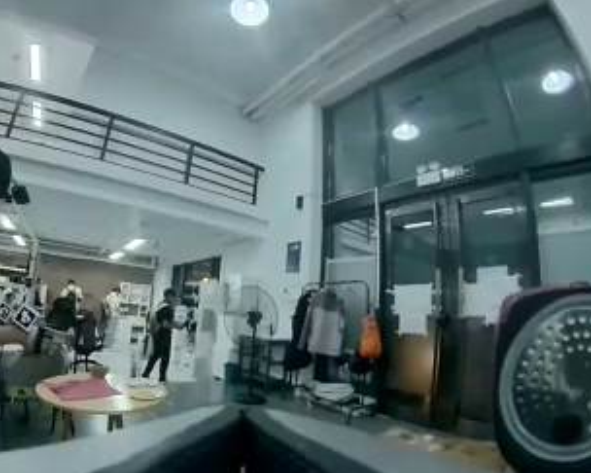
Which object lies further away from the lens, the point at <269, 133> or the point at <413, 357>?
Answer: The point at <269, 133>.
Tell me how far it is between the point at <378, 176> and the point at <450, 96>. [feet] A rough figure will do.
Answer: 4 ft.
Assess if the point at <378, 176> is at a larger distance from the camera than the point at <259, 180>.
Answer: No.
depth from camera for the point at <372, 368>
[feet] A rough figure will do.
Answer: 10 ft.
the camera and the point at <282, 400> less than 15 ft apart?
Answer: Yes.
what depth is the point at <450, 96> at
[feet] A rough figure will do.
Answer: 11 ft.
